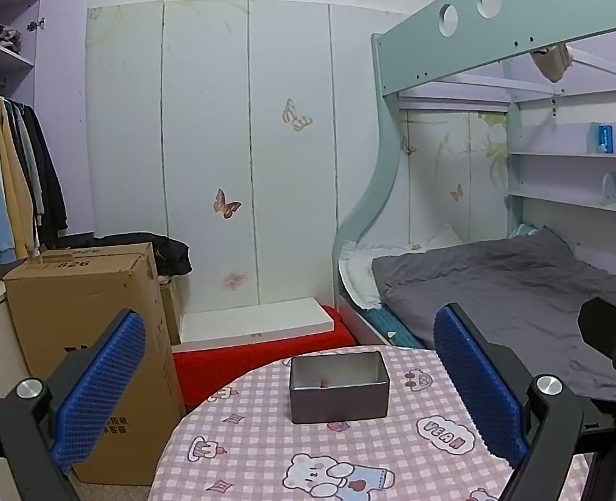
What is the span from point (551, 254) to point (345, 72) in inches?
54.18

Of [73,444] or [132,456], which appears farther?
[132,456]

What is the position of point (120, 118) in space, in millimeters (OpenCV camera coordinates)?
(-817, -557, 1415)

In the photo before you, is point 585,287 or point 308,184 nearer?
point 585,287

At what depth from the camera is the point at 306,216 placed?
174.7cm

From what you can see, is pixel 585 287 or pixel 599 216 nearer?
pixel 585 287

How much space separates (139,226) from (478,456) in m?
1.547

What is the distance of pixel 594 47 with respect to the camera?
3.834 feet

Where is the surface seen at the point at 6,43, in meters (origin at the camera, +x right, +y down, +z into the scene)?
(-1.196, -0.777, 0.951)

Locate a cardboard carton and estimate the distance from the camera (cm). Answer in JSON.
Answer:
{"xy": [52, 312], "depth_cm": 86.9}

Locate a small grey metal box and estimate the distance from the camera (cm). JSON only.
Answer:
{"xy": [338, 389], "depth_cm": 50.0}

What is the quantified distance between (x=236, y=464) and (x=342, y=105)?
158.4 cm

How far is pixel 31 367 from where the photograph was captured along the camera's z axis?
890 millimetres

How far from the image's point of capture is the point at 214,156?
5.164ft

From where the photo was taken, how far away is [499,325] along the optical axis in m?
1.124

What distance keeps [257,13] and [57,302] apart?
1456mm

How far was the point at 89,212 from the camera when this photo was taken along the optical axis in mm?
1417

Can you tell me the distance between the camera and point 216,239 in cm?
166.0

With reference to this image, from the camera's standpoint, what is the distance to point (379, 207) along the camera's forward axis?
70.97 inches
